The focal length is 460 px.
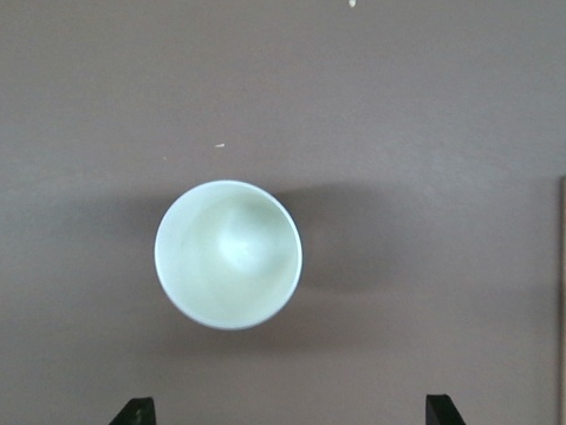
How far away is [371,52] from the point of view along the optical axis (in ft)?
0.969

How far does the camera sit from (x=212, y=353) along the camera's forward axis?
0.317 metres

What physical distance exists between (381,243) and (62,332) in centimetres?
23.2

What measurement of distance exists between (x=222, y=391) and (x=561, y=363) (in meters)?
0.233

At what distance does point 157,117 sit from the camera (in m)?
0.315

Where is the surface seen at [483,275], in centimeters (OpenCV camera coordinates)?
(13.3, 4.2, 29.2)

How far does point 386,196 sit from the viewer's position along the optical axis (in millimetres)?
298

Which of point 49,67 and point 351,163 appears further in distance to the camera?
point 49,67

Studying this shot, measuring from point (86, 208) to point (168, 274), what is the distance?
114 mm

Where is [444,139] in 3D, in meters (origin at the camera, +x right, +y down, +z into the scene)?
(0.105, -0.047, 0.292)

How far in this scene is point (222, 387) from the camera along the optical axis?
317mm

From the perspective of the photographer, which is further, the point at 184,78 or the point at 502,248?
the point at 184,78

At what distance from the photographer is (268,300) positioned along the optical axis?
250 millimetres

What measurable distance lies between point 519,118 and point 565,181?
5.0 cm

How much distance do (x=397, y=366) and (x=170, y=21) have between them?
10.82 inches

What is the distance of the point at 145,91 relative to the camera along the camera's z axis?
1.036 feet

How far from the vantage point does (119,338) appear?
0.325m

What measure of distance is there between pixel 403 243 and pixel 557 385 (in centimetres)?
14.3

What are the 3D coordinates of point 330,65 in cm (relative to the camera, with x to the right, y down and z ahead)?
(3.1, -9.5, 29.9)

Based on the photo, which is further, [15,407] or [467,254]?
[15,407]

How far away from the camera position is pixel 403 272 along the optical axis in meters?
0.298
